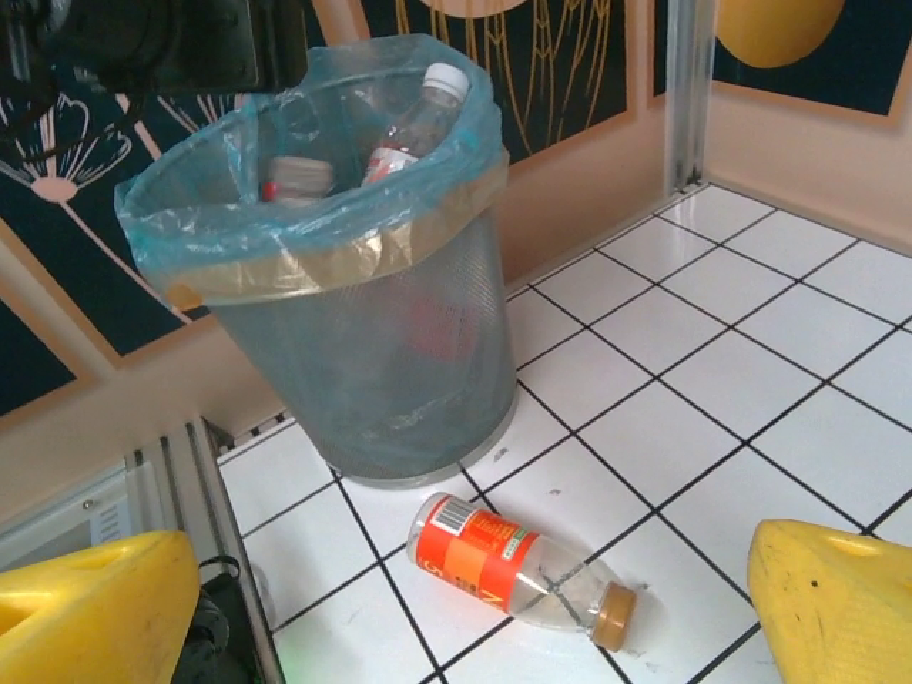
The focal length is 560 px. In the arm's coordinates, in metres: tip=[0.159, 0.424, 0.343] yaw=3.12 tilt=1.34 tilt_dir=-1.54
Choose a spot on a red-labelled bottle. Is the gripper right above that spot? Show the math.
Red-labelled bottle: pixel (499, 547)
Where the gripper would land: below the picture
Offset right in the picture ~ -0.030 m
Offset up in the picture ~ 0.156 m
Picture right, in the arm's axes = (cos(yaw), sin(yaw)) = (cos(3.12), sin(3.12)) = (-1.000, 0.022)
Picture up, in the arm's axes = (-sin(yaw), cos(yaw)) = (-0.022, -1.000)
Move = offset right * picture right + offset up * picture up = -0.030 * (-1.000, 0.022) + 0.156 * (-0.022, -1.000) = (0.027, -0.157) m
New position = tip + move = (0.159, 0.424) + (0.027, -0.157) = (0.186, 0.267) m
Length of the move = sqrt(0.027**2 + (-0.157)**2) = 0.159 m
Lined up (within 0.02 m)? 0.159 >= 0.02, so no
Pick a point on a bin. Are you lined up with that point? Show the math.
Bin: pixel (372, 358)
Where the gripper would land: below the picture
Offset right in the picture ~ -0.094 m
Offset up in the picture ~ 0.242 m
Picture right, in the arm's axes = (cos(yaw), sin(yaw)) = (cos(3.12), sin(3.12)) = (-1.000, 0.022)
Picture up, in the arm's axes = (-sin(yaw), cos(yaw)) = (-0.022, -1.000)
Move = offset right * picture right + offset up * picture up = -0.094 * (-1.000, 0.022) + 0.242 * (-0.022, -1.000) = (0.089, -0.244) m
New position = tip + move = (0.159, 0.424) + (0.089, -0.244) = (0.248, 0.180) m
Length of the move = sqrt(0.089**2 + (-0.244)**2) = 0.260 m
Lined up (within 0.02 m)? 0.260 >= 0.02, so no
